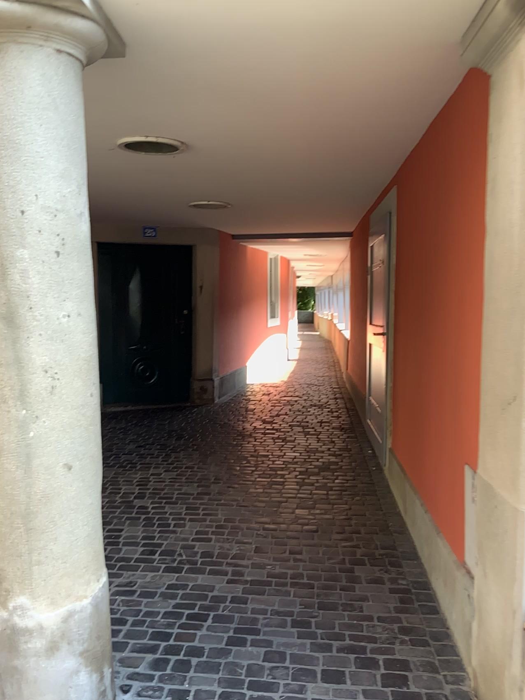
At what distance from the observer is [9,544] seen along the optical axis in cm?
193

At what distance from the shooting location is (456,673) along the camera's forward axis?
234 cm

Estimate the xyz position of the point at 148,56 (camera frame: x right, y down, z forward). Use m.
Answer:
(-0.40, -1.03, 2.29)

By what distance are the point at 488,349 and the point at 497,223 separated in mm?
388

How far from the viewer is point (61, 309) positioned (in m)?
1.94

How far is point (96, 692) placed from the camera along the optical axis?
2062 mm

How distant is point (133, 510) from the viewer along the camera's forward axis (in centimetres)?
398

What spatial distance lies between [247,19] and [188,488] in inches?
123

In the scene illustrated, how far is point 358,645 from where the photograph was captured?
2524 millimetres

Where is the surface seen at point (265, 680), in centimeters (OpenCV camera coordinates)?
(1, 116, 230)

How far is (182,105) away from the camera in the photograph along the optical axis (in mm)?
2861

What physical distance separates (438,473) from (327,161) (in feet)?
6.80

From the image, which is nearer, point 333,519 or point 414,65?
point 414,65

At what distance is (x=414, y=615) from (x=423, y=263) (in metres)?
1.78

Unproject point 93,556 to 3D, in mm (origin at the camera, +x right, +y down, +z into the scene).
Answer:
(-538, 655, 2066)

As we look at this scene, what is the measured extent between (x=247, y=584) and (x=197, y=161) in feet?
8.20

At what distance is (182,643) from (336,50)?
7.37ft

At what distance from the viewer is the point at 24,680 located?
195cm

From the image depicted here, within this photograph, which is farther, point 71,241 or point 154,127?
point 154,127

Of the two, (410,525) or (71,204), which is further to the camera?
(410,525)

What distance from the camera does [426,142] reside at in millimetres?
3348

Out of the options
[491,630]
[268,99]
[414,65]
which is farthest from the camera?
[268,99]

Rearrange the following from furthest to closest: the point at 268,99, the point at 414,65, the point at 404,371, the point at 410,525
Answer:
the point at 404,371
the point at 410,525
the point at 268,99
the point at 414,65
